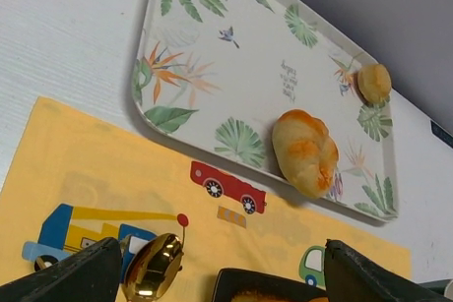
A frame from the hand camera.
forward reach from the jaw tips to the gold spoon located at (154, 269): 0.077 meters
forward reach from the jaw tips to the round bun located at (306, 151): 0.238 meters
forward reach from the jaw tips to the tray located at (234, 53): 0.360 meters
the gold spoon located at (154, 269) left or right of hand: left
